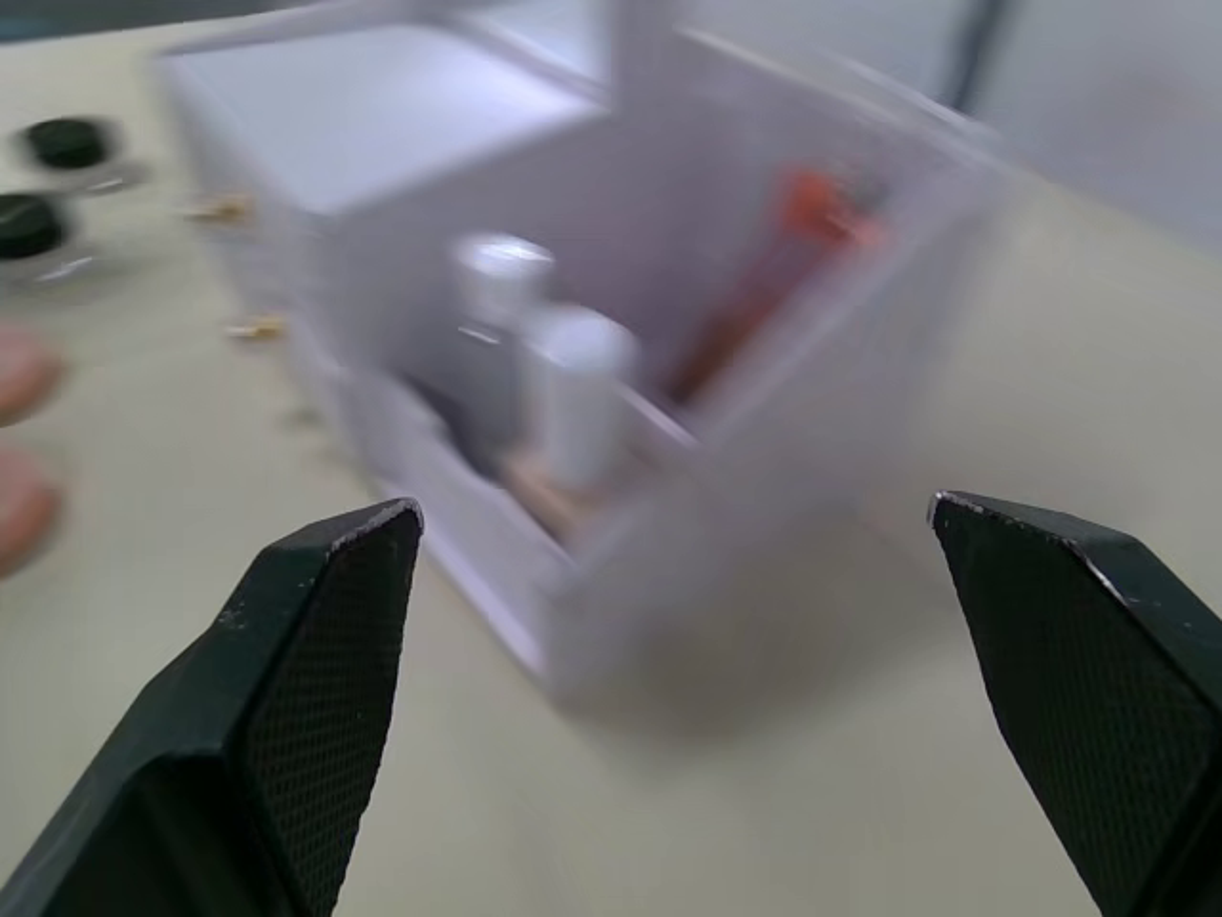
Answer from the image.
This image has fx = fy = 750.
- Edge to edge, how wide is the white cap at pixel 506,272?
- approx. 2.8 centimeters
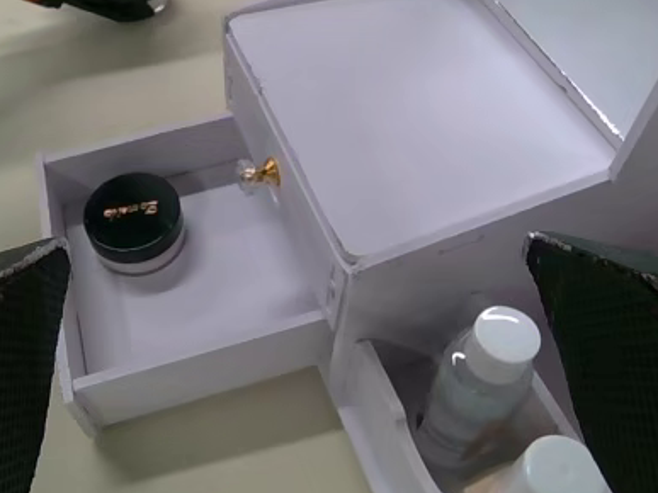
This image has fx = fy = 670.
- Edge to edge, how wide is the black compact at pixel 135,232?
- approx. 4.9 centimeters
